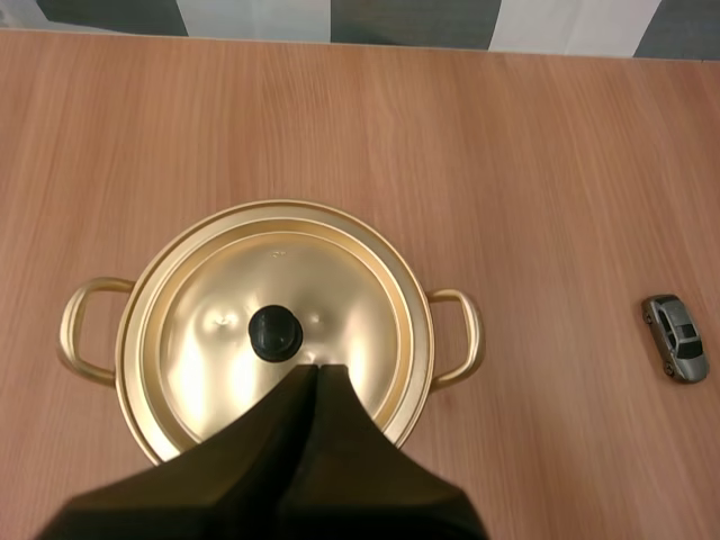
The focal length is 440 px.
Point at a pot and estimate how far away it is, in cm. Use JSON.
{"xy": [134, 357], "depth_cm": 23.2}
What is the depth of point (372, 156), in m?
0.371
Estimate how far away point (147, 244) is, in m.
0.323
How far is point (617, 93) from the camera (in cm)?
42.7
